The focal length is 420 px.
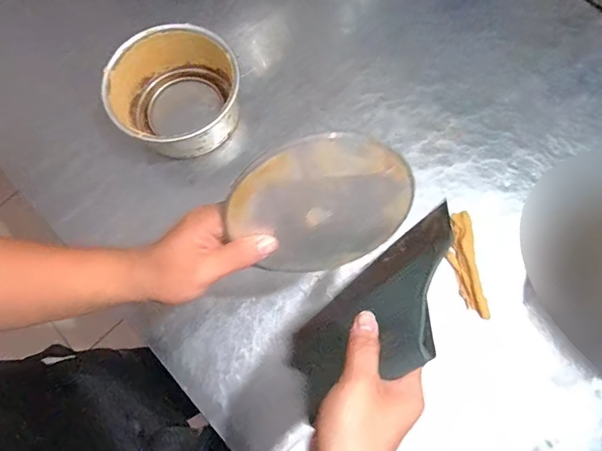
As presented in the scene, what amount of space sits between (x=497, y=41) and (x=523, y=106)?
0.111 meters

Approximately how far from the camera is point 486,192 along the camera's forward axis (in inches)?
20.49

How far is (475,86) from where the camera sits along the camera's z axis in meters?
0.563

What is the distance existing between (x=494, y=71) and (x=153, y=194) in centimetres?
49.6

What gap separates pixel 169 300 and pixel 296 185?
0.124 meters

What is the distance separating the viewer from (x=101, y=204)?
21.91 inches

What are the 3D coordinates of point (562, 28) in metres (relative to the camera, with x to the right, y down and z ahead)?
(0.376, -0.283, 0.598)

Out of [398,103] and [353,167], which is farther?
[398,103]

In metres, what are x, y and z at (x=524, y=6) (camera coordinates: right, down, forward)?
(0.328, -0.321, 0.612)

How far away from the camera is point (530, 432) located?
45.4cm

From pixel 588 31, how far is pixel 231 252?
0.621 m

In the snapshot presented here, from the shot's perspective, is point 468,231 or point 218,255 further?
point 468,231

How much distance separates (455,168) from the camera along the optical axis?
53.3cm

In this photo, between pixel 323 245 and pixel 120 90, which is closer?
pixel 323 245

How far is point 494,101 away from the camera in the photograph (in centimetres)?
55.4

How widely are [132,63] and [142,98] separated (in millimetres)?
47

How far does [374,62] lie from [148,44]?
0.299 m

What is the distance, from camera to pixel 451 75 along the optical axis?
56.7 cm

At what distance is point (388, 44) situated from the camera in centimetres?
58.2

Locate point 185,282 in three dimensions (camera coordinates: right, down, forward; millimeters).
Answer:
(-80, 40, 289)

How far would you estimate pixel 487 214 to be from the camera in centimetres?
51.3

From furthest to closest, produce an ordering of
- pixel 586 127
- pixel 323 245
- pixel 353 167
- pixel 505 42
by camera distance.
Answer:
pixel 505 42, pixel 586 127, pixel 323 245, pixel 353 167

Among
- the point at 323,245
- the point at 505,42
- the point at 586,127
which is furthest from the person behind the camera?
the point at 505,42
